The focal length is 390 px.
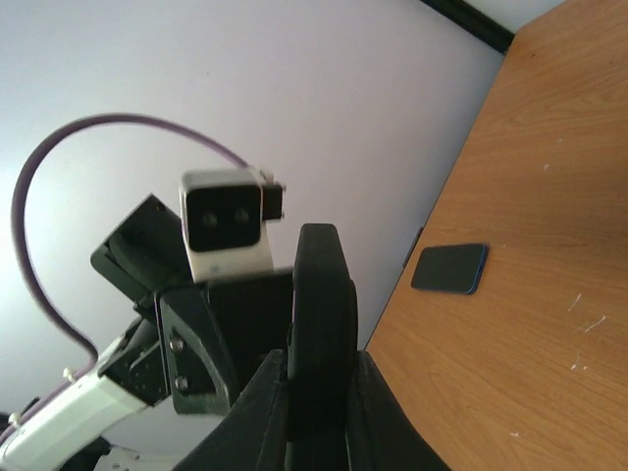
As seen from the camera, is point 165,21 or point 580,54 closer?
point 580,54

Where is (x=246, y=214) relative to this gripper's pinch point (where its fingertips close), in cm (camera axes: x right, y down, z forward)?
(-3.9, -4.3, 11.9)

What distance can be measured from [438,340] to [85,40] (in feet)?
2.316

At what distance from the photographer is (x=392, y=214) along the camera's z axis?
74.8cm

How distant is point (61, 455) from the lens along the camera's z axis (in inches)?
14.63

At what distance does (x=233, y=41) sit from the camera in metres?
0.657

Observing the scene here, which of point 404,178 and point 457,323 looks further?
point 404,178

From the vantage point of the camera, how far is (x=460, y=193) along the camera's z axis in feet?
2.034

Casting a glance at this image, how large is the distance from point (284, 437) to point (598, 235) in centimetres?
40.4

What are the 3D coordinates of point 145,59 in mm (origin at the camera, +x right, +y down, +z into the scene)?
(-279, -289, 632)

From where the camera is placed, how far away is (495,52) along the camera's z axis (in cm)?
74.8

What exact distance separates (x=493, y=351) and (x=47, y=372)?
0.715 meters

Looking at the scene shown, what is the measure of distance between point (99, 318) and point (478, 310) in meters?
0.615

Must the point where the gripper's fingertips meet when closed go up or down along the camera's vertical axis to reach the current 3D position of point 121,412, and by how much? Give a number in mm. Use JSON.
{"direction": "down", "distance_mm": 131}

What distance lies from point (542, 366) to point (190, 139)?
1.957 ft

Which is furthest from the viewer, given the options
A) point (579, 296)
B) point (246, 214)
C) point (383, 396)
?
point (579, 296)

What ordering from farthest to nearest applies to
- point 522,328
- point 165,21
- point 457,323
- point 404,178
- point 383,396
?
1. point 404,178
2. point 165,21
3. point 457,323
4. point 522,328
5. point 383,396

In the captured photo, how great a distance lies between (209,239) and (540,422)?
1.064 ft

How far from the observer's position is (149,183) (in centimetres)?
65.5

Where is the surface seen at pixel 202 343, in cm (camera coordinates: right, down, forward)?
(-4.9, 4.9, 16.9)

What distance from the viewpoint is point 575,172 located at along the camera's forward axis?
0.416m

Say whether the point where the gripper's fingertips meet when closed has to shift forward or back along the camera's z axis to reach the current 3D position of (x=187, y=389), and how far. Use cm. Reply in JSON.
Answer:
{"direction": "forward", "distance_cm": 10.4}

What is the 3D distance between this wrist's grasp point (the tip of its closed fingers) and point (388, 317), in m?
0.593

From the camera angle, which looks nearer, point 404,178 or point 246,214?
point 246,214

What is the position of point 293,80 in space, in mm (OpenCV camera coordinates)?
(-35, -273, 685)

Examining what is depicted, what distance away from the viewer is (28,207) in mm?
623

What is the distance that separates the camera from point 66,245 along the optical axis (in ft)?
2.108
